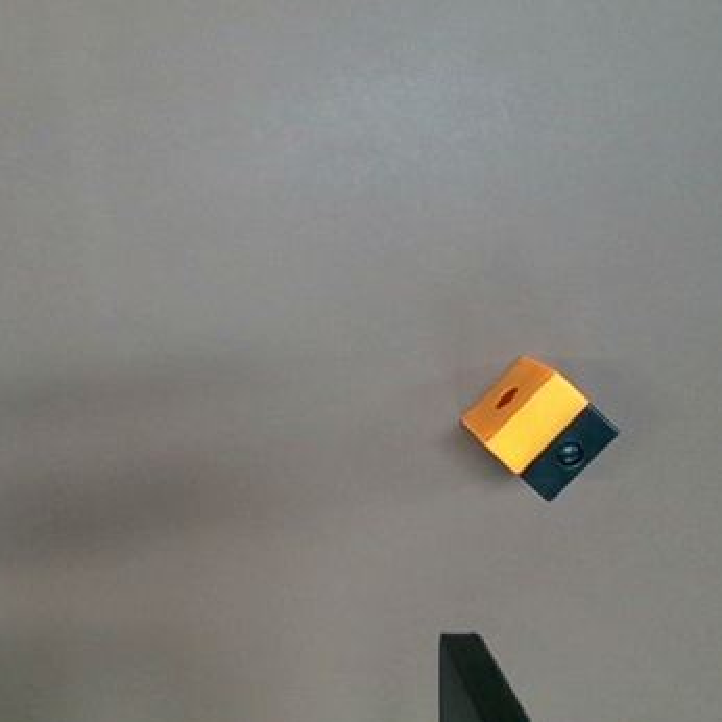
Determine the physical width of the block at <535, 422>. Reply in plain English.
roughly 8.7 cm
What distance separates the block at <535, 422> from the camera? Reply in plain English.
Somewhere near 55.6 cm.
